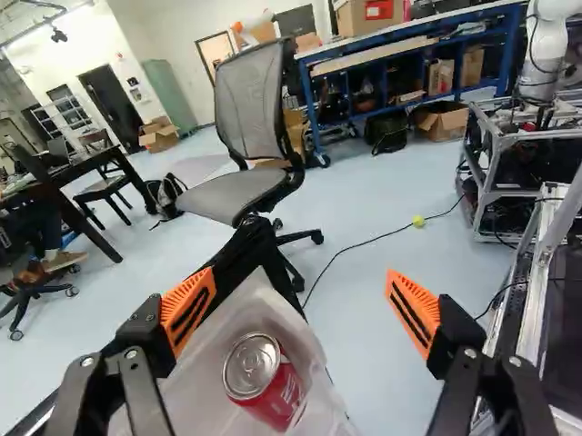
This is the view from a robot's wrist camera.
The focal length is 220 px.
1. Does the point at 87,298 or the point at 163,20 sit farther from the camera?
point at 163,20
2. does the point at 138,132 exceed 10 meters in distance from the camera
(Y/N)
N
3. Can you tell me which is farther away, the point at 94,306 or the point at 231,188?
point at 94,306
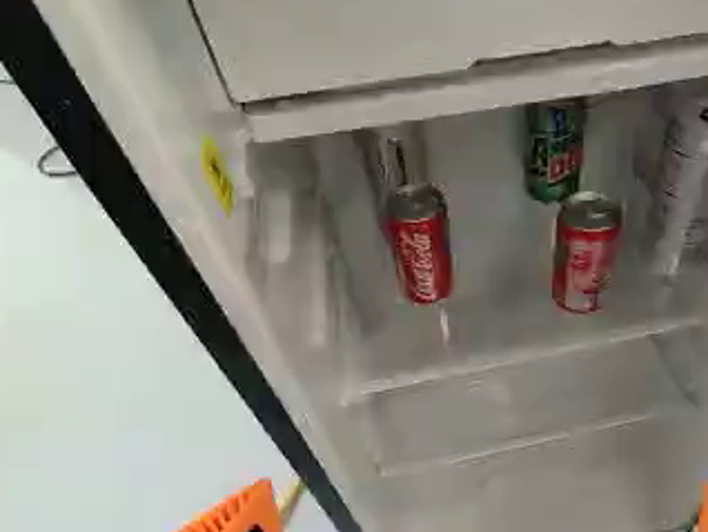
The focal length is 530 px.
4. Does the tall white can located at 697,181 or the silvery can located at 395,159 sit farther from the camera?
silvery can
5. does the green can located at 555,154 exceed 1 meter in distance from the camera
(Y/N)
N
6. Can you tell me which is farther away, the point at 439,526 or the point at 179,18?
point at 439,526
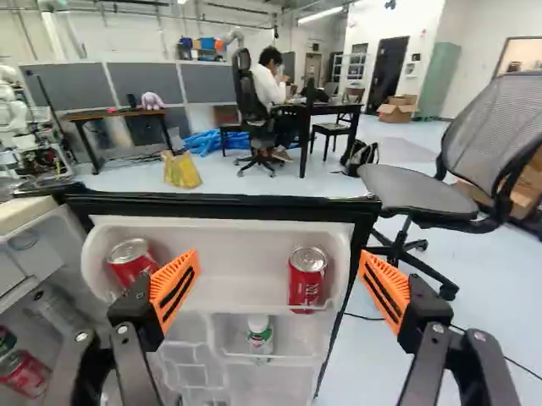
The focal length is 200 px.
7. Does the point at 62,62 or the door shelf located at 223,271 sit farther from the camera?
point at 62,62
8. does the point at 322,285 exceed 0.7 meters in distance from the camera
(Y/N)
N
9. Can you tell me which is farther away, the point at 116,28 or the point at 217,93?
point at 116,28
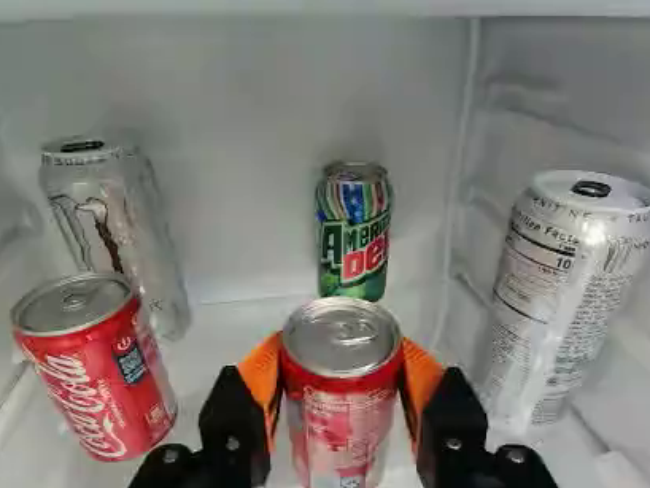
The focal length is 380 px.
10. Does the point at 561,32 or the red cola can located at 91,369 sit farther from the camera?
point at 561,32
11. does the point at 181,291 exceed 0.18 meters in distance from the camera
(Y/N)
Y
12. Can you tell me which is farther away, the short cylindrical can located at 342,441 or the large white can located at 561,298?
large white can
